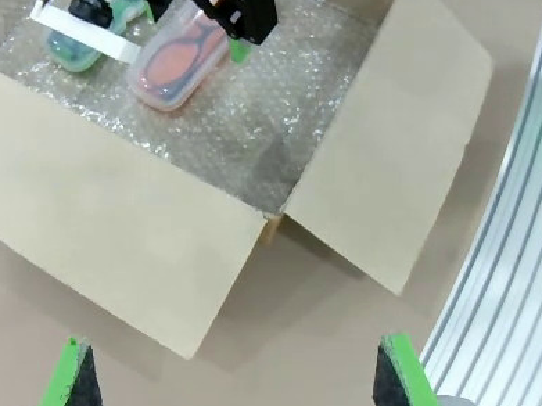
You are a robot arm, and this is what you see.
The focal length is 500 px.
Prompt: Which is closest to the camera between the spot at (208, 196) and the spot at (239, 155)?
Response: the spot at (208, 196)

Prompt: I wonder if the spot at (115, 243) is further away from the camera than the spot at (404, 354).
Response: yes

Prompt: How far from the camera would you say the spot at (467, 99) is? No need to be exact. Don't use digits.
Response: forty-two centimetres

